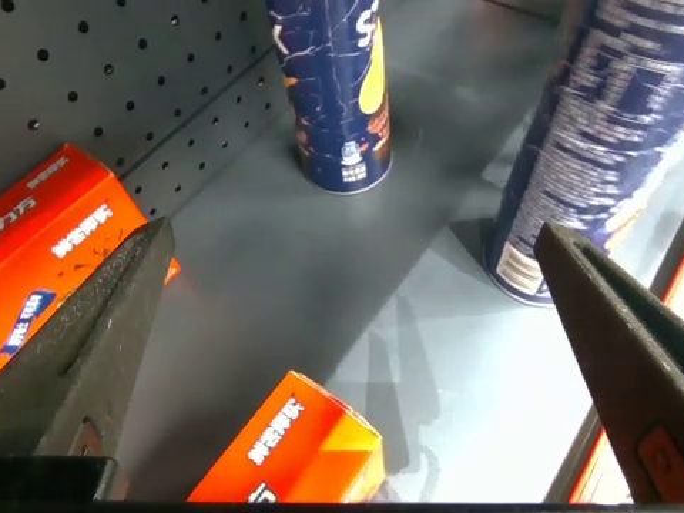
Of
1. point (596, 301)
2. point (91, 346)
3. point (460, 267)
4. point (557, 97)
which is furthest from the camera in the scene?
point (460, 267)

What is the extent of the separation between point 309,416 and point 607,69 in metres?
0.16

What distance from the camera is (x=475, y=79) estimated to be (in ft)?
1.30

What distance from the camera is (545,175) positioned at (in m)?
0.21

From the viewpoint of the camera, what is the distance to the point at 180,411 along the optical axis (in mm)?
270

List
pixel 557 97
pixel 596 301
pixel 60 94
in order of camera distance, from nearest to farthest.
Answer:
pixel 596 301 → pixel 557 97 → pixel 60 94

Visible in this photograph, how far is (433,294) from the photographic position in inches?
11.59

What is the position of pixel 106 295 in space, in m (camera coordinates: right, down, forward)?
(-0.047, 0.008, 0.088)

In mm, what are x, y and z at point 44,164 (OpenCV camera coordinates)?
(-165, -51, 246)

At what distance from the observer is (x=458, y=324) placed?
0.928 feet

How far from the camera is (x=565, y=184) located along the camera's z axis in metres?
0.21

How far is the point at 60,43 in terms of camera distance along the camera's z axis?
22.6cm

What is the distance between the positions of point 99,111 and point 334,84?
138mm

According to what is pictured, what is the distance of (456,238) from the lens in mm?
315

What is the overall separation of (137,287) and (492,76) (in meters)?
0.38

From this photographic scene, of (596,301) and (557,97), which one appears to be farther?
(557,97)

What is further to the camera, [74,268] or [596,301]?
[74,268]

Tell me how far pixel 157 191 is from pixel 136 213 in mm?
61

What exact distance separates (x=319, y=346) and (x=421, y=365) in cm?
6.2

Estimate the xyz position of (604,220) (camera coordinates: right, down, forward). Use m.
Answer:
(0.121, -0.017, 0.216)

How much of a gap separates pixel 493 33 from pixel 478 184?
0.18 meters

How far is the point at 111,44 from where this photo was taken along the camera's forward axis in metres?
0.25
